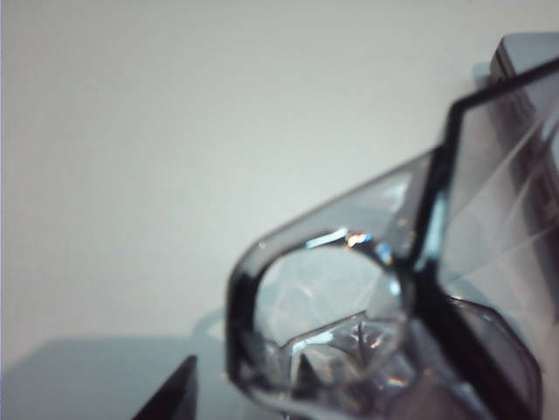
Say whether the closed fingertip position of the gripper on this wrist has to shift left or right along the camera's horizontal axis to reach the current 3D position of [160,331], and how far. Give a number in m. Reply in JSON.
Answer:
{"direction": "left", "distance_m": 0.037}

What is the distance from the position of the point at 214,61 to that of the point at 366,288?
0.483 ft

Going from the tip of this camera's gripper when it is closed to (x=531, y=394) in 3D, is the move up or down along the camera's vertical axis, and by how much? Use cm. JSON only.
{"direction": "down", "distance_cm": 2.4}

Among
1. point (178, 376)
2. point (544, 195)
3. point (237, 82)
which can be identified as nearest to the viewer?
point (178, 376)

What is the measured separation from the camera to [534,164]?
16.7 cm

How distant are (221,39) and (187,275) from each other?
5.59 inches

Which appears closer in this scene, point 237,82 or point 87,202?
point 87,202

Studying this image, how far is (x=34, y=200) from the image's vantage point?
175 millimetres

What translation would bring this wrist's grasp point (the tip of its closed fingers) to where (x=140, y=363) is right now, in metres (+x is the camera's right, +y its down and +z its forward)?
(-0.043, 0.016, 0.046)

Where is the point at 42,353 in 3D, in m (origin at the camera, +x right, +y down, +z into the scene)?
(-0.088, 0.051, 0.143)

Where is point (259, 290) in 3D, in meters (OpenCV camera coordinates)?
(-0.011, 0.031, 0.154)

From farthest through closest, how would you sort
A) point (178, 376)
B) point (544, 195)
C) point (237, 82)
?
point (237, 82), point (544, 195), point (178, 376)

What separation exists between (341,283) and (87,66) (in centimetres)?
17.9

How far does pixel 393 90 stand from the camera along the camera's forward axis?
206mm

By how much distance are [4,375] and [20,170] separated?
91mm

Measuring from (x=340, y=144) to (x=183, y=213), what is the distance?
3.12 inches

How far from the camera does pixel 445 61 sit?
21.7cm

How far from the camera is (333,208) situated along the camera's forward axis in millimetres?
172

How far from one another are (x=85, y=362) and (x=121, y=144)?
98 mm

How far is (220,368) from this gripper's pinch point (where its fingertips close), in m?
0.05

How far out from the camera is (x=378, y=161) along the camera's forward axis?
184mm

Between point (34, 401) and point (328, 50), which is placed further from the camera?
point (328, 50)

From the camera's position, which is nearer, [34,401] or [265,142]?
[34,401]

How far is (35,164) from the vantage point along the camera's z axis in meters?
0.18

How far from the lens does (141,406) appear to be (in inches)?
5.30

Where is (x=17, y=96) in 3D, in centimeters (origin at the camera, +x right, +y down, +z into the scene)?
(-14.0, -5.9, 20.6)

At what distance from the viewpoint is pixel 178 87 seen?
209mm
